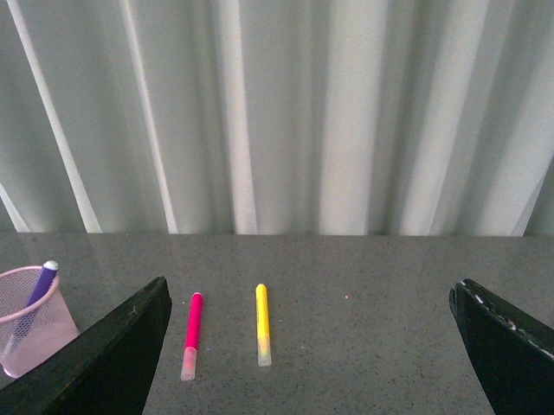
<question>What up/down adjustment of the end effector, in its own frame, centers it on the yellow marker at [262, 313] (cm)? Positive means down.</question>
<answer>28.1</answer>
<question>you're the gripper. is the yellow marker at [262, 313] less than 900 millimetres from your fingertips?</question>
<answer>yes</answer>
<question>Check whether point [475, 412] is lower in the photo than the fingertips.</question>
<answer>yes</answer>
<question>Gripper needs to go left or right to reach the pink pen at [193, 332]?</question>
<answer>left</answer>
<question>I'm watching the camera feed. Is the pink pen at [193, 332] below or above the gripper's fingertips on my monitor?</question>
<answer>below</answer>
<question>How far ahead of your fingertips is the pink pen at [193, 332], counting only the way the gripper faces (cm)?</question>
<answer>22.4</answer>
